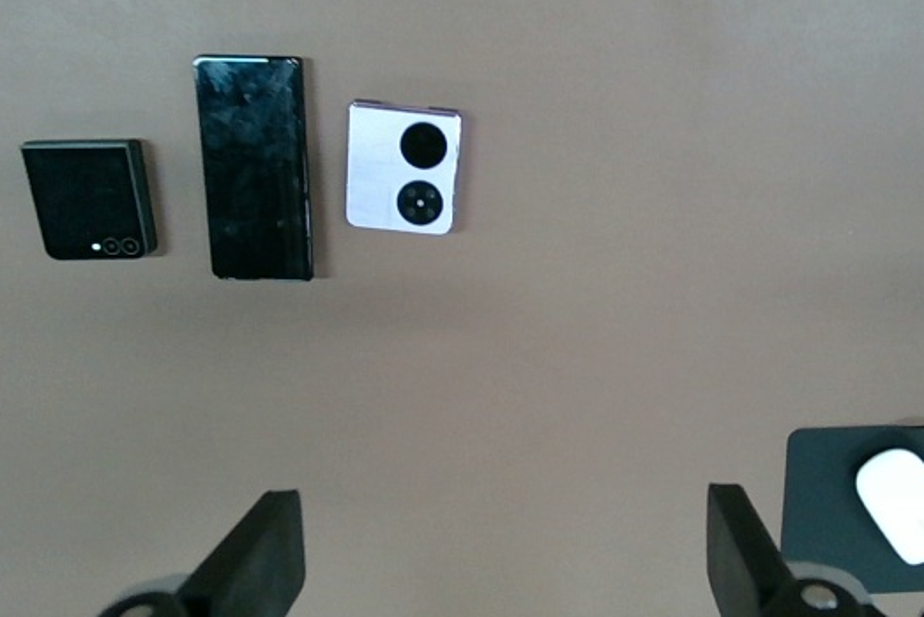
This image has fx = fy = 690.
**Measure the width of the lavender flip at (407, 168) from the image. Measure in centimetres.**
7.6 centimetres

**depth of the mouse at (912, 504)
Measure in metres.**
0.538 metres

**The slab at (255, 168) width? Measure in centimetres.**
7.3 centimetres

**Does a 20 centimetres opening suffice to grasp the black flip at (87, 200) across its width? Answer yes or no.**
yes

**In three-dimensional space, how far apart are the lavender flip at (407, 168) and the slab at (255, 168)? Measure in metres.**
0.105 metres

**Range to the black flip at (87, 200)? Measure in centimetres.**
47.6 centimetres

